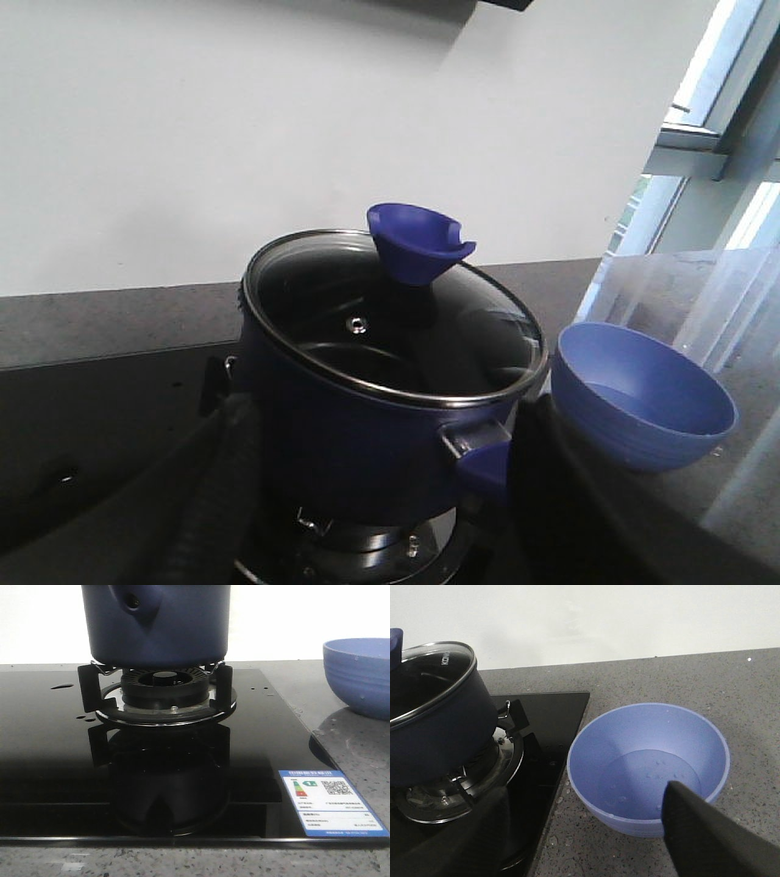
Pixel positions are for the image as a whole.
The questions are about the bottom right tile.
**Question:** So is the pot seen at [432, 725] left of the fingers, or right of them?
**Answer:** left

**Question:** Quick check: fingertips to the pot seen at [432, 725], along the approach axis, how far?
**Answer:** approximately 16.9 centimetres

